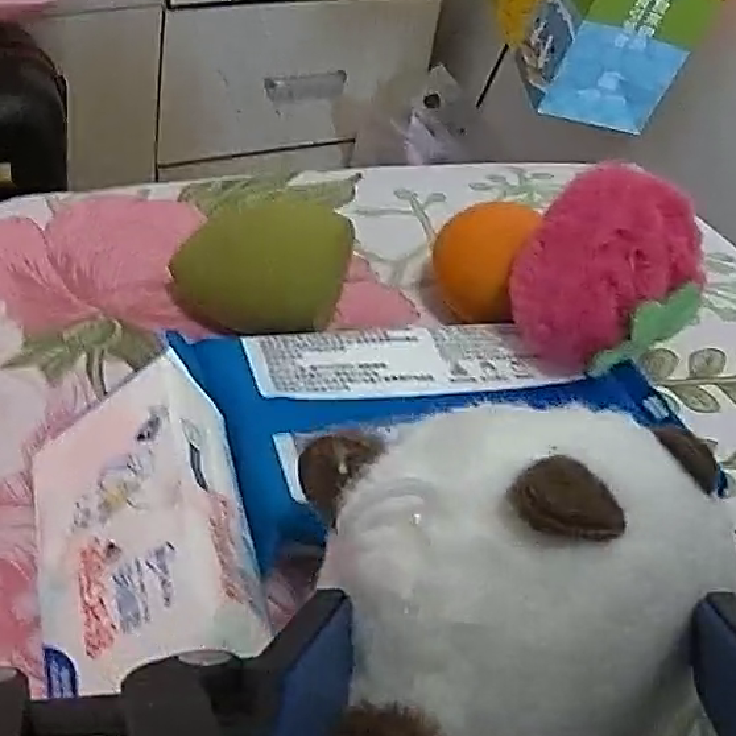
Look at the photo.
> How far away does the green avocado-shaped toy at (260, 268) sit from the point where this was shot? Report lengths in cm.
26.3 centimeters.
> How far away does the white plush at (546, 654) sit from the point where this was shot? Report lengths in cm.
13.7 centimeters.
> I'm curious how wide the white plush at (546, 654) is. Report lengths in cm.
6.1 centimeters.
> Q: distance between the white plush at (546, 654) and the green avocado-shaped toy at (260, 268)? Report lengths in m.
0.163 meters.
